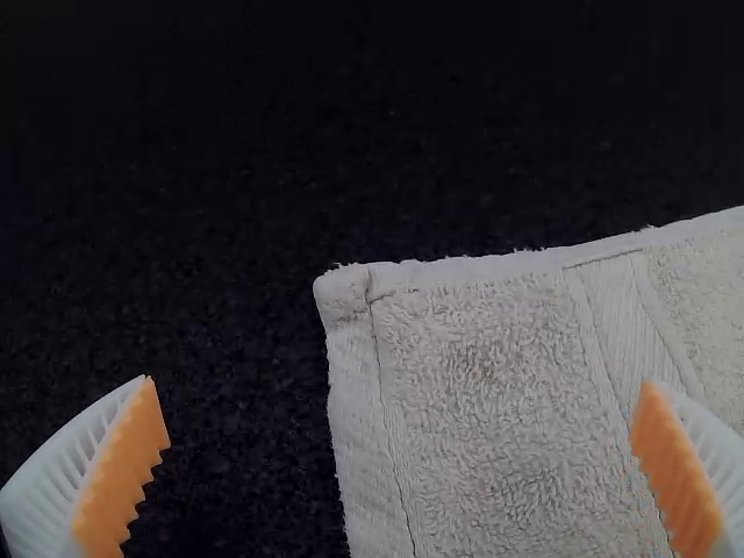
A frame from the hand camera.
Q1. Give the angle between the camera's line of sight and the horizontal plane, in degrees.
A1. around 57 deg

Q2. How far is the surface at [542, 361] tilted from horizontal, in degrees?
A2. around 1 deg

